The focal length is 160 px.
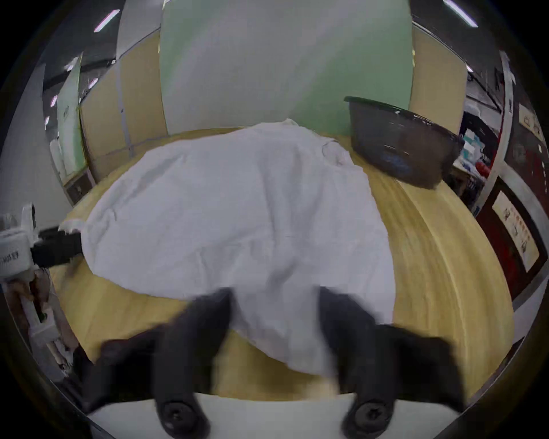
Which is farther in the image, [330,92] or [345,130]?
[345,130]

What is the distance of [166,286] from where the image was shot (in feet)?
0.43

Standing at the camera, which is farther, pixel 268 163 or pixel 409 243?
pixel 268 163

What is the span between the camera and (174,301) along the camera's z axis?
0.402ft

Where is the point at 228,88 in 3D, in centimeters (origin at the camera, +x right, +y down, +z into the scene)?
(-19.1, -54.0, 50.9)

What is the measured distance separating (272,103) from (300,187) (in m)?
0.50

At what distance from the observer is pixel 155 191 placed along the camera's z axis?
10.03 inches

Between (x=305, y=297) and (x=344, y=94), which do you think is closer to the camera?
(x=305, y=297)

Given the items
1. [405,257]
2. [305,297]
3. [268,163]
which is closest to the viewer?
[305,297]

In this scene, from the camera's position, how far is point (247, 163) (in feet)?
1.04

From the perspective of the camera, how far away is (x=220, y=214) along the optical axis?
20.8cm

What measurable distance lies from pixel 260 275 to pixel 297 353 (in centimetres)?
7.7

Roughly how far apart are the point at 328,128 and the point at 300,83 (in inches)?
8.48

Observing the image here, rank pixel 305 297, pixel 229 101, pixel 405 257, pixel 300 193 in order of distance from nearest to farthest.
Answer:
pixel 305 297 < pixel 405 257 < pixel 300 193 < pixel 229 101

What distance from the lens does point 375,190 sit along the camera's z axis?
259 mm

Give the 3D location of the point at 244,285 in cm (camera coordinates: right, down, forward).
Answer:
(-2.8, 6.0, 13.9)

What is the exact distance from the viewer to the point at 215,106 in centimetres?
56.6

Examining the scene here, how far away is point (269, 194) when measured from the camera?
9.33 inches

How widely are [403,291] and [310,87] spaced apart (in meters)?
0.67

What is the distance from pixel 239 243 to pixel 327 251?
0.10 meters

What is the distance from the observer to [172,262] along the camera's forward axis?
15.4 centimetres

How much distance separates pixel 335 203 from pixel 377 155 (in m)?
0.21

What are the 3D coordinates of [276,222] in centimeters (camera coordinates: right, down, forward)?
(0.2, 0.3, 19.7)
